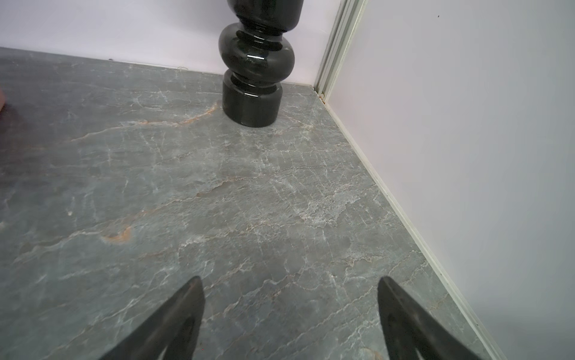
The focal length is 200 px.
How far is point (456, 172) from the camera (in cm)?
26.4
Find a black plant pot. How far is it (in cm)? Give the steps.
Location: (256, 51)
Opposite edges: (221, 55), (293, 65)
Size in pixels = √((293 - 221)² + (65 - 55)²) = 73 px
Physical size ≈ 9.3 cm
Depth = focal length · physical size / size in pixels = 200 · 9.3 / 73 = 25.5 cm
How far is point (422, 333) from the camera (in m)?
0.07
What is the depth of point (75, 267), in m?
0.15
